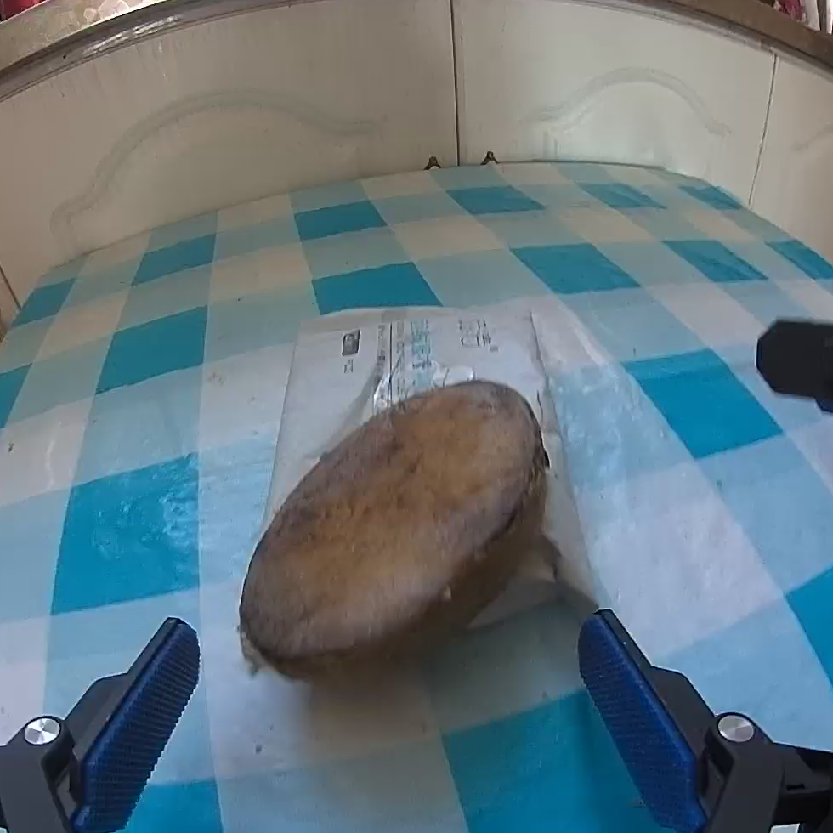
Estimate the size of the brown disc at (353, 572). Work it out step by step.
True size: about 8.3 cm
Opposite edges: (252, 657), (537, 422)
Size in the image = sqrt((537 - 252)^2 + (657 - 422)^2) = 369 px
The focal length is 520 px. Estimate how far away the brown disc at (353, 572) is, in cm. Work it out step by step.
Depth = focal length * true size / size in the image = 520 * 8.3 / 369 = 11.7 cm
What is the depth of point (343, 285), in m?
0.251
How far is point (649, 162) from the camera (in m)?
0.409
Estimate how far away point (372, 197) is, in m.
0.335
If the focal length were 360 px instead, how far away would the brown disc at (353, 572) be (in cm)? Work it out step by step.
Depth = focal length * true size / size in the image = 360 * 8.3 / 369 = 8.1 cm
